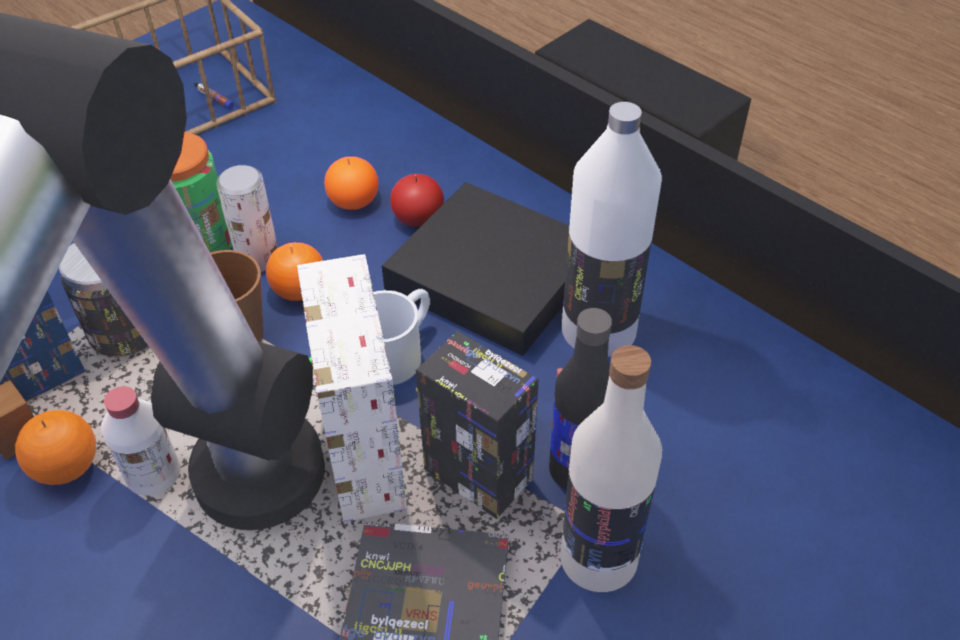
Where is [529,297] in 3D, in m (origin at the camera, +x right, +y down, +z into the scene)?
(0.057, -0.026, 1.165)

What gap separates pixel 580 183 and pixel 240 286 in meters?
0.425

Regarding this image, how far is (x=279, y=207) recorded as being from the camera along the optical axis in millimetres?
1335

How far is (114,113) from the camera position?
584 mm

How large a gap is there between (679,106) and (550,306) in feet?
3.547

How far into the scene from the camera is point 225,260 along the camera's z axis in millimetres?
1146

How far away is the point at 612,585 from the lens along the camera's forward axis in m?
0.955

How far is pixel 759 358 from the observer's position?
115.6 centimetres

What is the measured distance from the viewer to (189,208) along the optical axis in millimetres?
1185

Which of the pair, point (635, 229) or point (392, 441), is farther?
point (635, 229)

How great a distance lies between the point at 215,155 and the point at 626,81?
1059mm

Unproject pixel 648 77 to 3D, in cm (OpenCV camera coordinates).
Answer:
(36.4, -52.3, 217.5)

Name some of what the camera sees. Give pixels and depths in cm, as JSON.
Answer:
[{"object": "can", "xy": [247, 213], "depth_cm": 117.7}]

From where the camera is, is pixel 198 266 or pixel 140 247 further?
pixel 198 266

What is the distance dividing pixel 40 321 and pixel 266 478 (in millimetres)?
306

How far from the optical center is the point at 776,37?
110.75 inches

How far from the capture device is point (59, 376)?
1.128 meters

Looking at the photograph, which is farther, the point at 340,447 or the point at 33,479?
the point at 33,479
